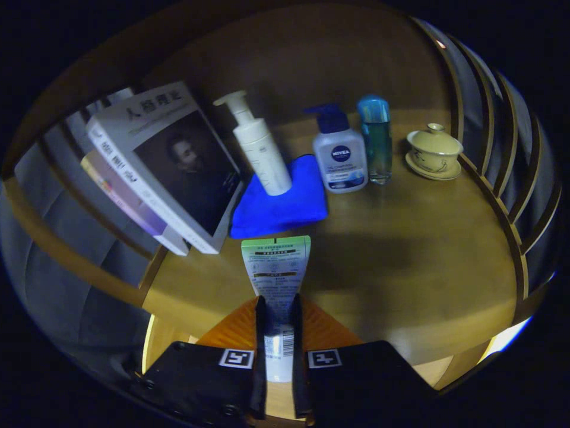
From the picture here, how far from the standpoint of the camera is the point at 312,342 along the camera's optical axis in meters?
0.074

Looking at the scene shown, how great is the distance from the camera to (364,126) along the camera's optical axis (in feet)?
0.625

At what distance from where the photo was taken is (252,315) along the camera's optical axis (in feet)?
0.344

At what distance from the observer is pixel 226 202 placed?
29.0 cm

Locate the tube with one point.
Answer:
(276, 270)

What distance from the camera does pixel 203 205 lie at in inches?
9.59

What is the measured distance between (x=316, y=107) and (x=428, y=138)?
0.526ft

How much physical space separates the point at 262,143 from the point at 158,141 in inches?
5.03

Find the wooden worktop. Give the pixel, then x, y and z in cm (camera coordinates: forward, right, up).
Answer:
(402,261), at (16.9, 12.2, -5.5)

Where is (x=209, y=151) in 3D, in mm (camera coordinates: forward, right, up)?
(263, -112, 109)

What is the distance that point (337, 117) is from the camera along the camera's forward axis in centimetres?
18.1

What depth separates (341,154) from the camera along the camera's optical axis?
212mm

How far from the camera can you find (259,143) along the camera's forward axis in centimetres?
22.6

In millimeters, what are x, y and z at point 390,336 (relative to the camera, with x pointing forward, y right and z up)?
(120, 95, -123)

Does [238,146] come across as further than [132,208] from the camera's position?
Yes

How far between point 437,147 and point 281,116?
0.798 ft

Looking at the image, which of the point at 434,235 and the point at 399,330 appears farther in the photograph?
the point at 434,235

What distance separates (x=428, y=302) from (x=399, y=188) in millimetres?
178

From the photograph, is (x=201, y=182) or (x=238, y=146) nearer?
(x=201, y=182)
